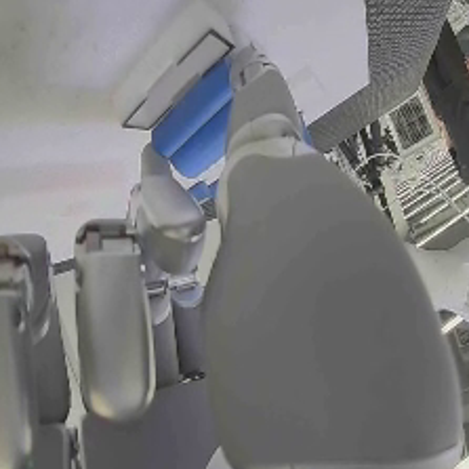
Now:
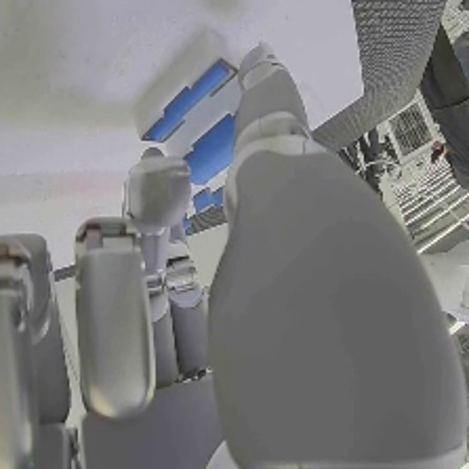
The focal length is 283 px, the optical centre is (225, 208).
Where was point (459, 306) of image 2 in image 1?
[463, 304]
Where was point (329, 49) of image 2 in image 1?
[336, 36]
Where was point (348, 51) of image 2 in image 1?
[355, 39]
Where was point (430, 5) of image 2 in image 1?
out of view
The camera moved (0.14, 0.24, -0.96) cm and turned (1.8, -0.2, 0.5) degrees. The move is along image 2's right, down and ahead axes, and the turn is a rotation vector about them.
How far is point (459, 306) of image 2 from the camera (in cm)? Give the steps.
Same point in image 1: (463, 304)
Lens distortion: too large to triangulate
Estimated depth: about 39.3 cm
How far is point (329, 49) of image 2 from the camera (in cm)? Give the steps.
Same point in image 1: (336, 36)
Lens distortion: too large to triangulate
Estimated depth: about 18.3 cm
